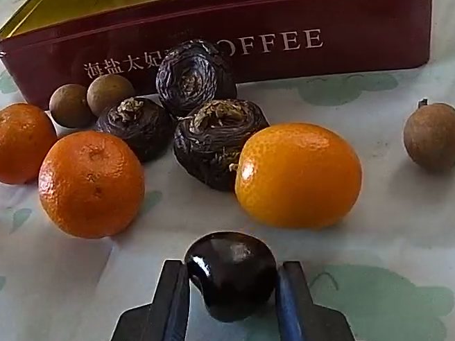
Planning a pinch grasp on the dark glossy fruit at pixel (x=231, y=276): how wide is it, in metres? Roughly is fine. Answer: About 0.02 m, judging by the image.
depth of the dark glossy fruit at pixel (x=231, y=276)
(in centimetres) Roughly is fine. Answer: The depth is 11 cm.
